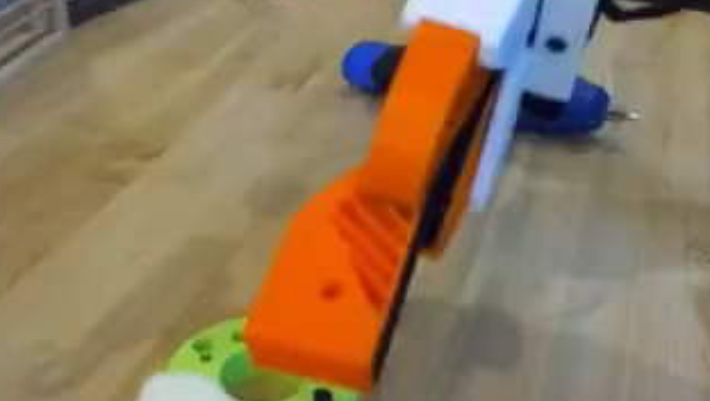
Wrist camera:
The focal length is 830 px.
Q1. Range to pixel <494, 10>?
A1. 26.3 cm

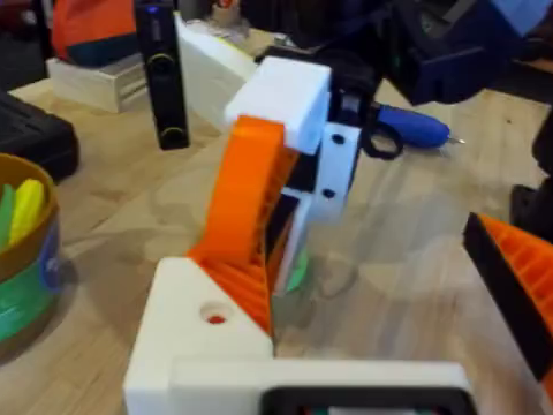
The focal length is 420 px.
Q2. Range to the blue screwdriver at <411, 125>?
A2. 60.2 cm

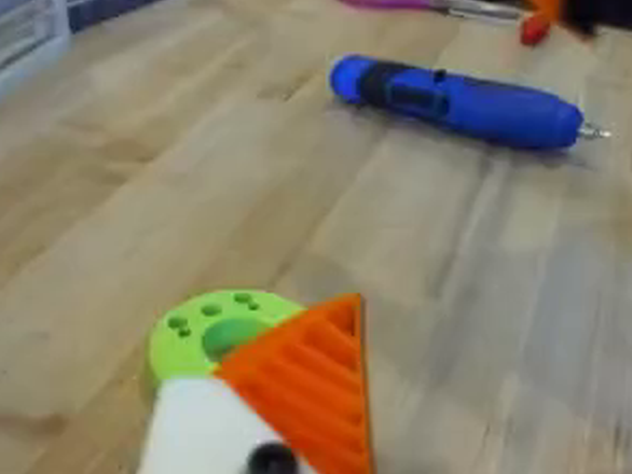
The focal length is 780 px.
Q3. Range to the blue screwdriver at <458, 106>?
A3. 62.2 cm

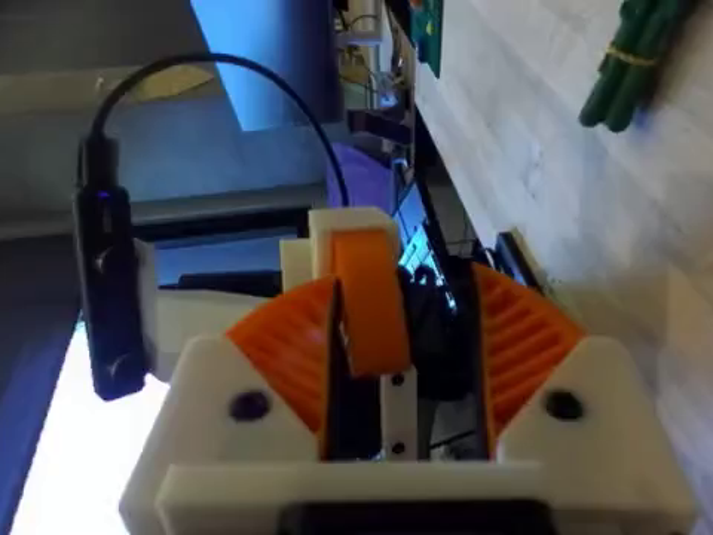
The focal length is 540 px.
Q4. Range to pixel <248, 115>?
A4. 194.7 cm

